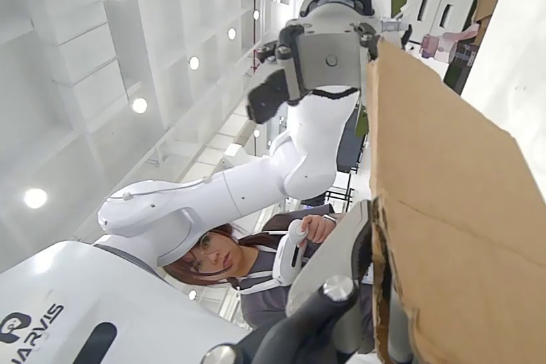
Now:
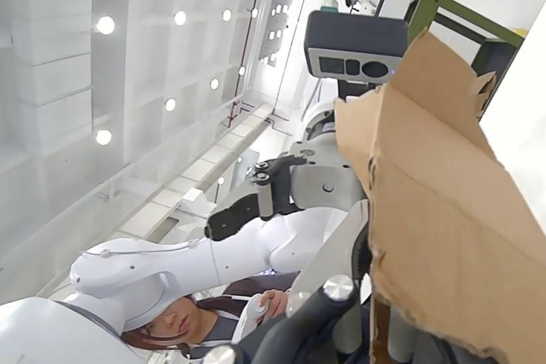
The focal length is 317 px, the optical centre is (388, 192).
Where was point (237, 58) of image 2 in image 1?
[249, 1]
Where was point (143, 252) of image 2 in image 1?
[161, 191]
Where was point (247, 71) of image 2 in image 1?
[262, 13]
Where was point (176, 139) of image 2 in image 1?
[207, 97]
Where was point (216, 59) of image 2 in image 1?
[229, 6]
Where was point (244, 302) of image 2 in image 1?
[281, 236]
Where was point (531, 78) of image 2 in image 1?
out of view
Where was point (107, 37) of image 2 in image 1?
[119, 2]
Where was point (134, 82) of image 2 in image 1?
[155, 45]
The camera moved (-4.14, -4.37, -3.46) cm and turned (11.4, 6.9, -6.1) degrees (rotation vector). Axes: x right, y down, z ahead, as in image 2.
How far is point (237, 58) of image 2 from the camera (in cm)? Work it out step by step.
In image 1: (249, 1)
Lens distortion: small
With the camera's turn undone = (249, 1) rotated by (-11.4, -6.9, 6.1) degrees = (235, 56)
Disparity in x = 235 − 237 = -2 px, too small to triangulate
Depth ≈ 681.9 cm
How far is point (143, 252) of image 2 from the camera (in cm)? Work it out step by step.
In image 1: (161, 191)
Lens distortion: too large to triangulate
Depth ≈ 47.6 cm
